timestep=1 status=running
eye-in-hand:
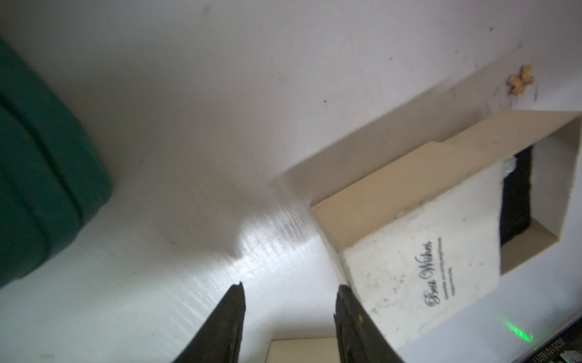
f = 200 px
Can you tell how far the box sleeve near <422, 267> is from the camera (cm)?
9.6
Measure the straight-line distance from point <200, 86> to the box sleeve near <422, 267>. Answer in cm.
12.2
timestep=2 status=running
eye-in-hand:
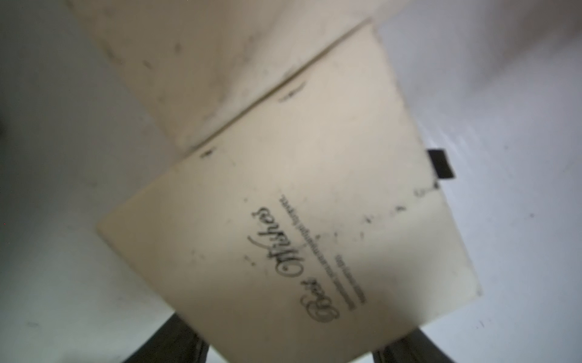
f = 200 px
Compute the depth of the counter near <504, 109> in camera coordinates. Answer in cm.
7.8
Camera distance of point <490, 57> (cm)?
7.3
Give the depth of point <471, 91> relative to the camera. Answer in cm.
7.6
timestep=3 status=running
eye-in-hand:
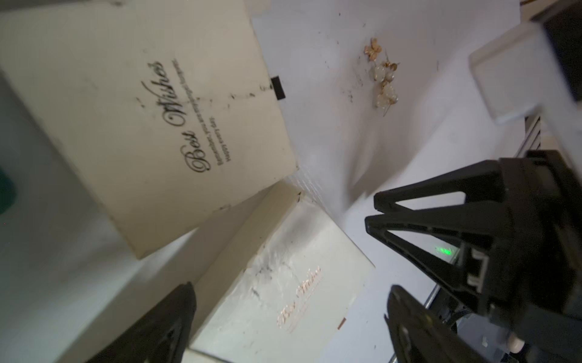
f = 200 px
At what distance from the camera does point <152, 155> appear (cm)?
7.4
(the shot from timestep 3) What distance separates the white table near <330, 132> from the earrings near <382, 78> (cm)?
6.3
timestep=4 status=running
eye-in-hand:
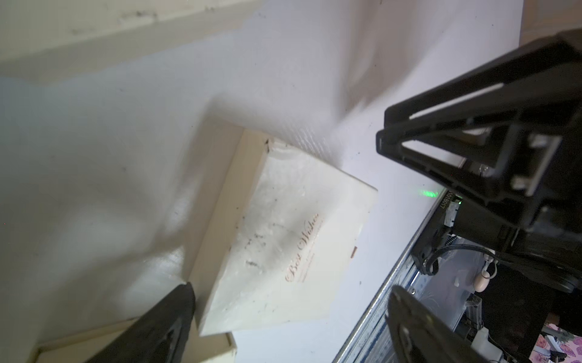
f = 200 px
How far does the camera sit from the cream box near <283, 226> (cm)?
10.8
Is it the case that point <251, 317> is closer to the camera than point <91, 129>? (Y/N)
N
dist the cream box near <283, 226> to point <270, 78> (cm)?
7.6
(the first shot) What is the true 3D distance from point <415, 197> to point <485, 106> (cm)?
7.5
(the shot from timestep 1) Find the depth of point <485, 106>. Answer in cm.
11.4
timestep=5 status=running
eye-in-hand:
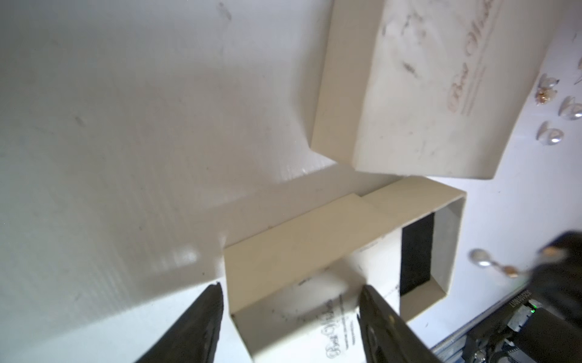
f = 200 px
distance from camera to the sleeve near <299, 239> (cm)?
9.4
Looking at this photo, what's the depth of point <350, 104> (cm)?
7.1
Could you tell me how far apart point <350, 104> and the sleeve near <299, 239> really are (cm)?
5.8
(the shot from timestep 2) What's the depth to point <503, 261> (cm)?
9.8
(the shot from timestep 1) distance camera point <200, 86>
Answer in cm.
7.8
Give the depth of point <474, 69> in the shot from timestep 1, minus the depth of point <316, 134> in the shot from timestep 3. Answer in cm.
-4.3
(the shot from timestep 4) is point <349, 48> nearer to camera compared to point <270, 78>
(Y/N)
N
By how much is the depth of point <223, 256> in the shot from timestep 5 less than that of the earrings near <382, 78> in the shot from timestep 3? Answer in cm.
7.0
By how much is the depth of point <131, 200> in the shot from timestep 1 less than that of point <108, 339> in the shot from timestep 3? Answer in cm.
2.1
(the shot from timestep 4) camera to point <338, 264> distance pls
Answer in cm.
14.5
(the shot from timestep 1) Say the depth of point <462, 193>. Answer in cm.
8.9
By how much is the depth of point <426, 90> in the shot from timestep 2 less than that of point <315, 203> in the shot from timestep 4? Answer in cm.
4.2
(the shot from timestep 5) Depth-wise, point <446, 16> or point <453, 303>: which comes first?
point <446, 16>
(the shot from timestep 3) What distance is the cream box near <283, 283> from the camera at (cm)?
11.4
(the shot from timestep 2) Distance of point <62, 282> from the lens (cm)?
9.3
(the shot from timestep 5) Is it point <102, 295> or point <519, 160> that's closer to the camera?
point <102, 295>
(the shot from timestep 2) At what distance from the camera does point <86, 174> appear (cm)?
8.0
